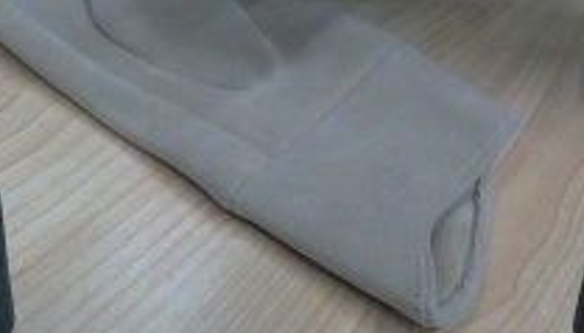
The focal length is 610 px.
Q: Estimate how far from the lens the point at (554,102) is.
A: 0.220 meters
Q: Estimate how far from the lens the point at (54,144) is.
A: 0.165 meters
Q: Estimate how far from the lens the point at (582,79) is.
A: 0.233 meters
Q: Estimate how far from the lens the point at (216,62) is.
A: 0.198 meters
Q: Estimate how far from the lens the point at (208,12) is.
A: 0.201 meters
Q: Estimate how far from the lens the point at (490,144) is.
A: 0.198 meters
